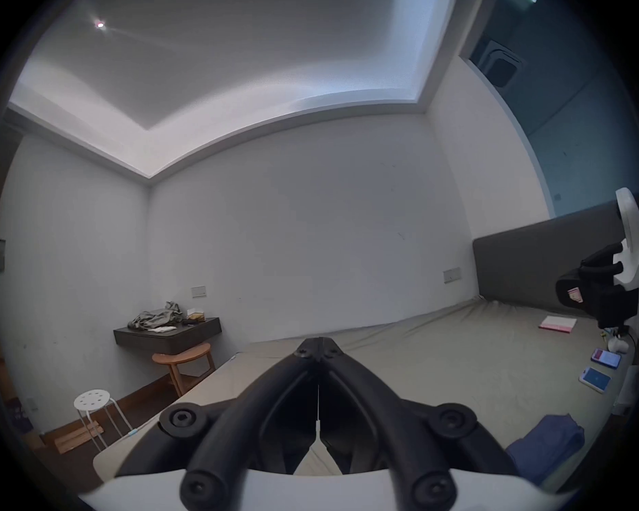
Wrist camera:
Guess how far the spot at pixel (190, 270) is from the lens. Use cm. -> 156.2 centimetres
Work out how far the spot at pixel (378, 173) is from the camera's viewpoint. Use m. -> 1.470 metres
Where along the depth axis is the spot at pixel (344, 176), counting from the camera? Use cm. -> 149.3 centimetres
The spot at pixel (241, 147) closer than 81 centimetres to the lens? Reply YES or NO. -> NO
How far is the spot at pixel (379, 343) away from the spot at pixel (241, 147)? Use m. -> 2.026 metres
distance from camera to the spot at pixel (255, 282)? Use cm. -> 149.8 centimetres
